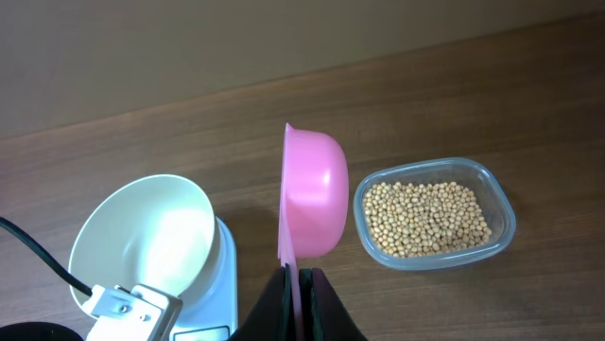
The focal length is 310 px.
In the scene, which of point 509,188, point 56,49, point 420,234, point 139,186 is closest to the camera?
point 420,234

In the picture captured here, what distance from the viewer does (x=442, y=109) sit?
498 mm

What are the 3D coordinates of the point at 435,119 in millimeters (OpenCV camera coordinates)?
(217, -80, 488)

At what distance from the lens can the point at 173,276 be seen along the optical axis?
1.239 feet

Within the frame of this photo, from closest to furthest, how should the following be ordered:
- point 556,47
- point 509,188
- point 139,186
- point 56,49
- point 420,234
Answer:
point 420,234 < point 139,186 < point 509,188 < point 56,49 < point 556,47

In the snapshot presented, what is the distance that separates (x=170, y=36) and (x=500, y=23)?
0.59 m

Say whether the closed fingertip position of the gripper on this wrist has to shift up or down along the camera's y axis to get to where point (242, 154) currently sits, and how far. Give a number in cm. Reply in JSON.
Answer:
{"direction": "up", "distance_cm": 6.0}

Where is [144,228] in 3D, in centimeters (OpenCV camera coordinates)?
(-20.4, 7.7, 40.1)

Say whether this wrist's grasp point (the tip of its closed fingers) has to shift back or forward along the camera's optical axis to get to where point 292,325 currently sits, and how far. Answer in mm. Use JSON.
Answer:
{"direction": "back", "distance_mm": 22}

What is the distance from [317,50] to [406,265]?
0.41 metres

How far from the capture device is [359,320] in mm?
353

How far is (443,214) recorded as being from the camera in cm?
36.4

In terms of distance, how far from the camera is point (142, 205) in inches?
15.45

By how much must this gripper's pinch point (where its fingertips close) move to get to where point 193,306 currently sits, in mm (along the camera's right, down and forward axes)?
(-122, 122, 255)

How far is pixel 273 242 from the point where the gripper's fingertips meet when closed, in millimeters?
332

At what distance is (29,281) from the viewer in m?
0.45

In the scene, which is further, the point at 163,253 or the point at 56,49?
the point at 56,49

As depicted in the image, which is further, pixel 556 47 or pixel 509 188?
pixel 556 47

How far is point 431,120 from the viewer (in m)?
0.49

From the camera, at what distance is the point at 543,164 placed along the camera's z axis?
420 millimetres

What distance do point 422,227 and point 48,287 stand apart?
1.695ft

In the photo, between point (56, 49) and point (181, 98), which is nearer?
point (56, 49)

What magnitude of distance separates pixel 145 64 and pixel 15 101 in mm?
262

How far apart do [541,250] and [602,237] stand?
0.236 ft

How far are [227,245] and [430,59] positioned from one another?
48.2cm

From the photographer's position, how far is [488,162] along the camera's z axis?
17.08 inches

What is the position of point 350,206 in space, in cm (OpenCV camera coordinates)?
(7.2, 5.2, 43.3)
